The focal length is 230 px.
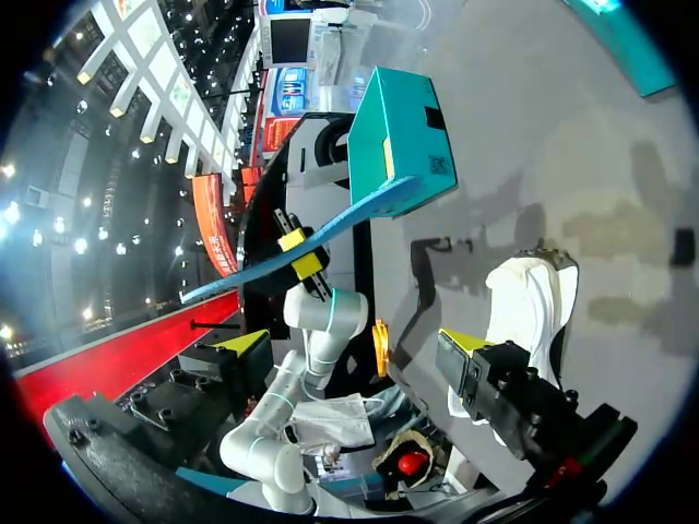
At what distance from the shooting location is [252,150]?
6856 mm

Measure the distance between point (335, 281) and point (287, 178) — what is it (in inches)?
53.16

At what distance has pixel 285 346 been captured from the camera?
2531 millimetres

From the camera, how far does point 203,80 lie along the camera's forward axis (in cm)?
513.9

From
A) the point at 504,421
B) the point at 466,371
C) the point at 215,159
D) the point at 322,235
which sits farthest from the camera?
the point at 215,159

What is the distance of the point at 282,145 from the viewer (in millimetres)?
2609

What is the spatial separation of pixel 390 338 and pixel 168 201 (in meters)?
7.21

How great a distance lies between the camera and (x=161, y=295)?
4.68 meters

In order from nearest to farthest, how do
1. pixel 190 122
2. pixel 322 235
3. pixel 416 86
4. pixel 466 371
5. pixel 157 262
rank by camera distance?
pixel 466 371, pixel 322 235, pixel 416 86, pixel 157 262, pixel 190 122

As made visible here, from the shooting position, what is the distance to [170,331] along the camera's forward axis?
464.6 cm

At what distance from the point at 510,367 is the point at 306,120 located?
326.5cm

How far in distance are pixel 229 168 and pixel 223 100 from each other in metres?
2.76

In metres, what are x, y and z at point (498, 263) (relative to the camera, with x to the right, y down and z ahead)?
(0.234, 0.020, 0.326)

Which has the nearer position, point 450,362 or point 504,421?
point 504,421

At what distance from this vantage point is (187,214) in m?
5.88

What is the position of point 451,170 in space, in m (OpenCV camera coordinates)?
(0.194, -0.162, 0.416)

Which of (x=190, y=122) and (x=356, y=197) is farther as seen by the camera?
(x=190, y=122)

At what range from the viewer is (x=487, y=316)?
0.35m

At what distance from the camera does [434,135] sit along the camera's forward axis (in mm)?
413

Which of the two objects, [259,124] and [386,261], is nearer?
[386,261]

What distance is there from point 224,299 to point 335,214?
20.338ft

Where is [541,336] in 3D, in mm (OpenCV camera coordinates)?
(187, 85, 164)

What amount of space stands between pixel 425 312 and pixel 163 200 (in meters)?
7.26
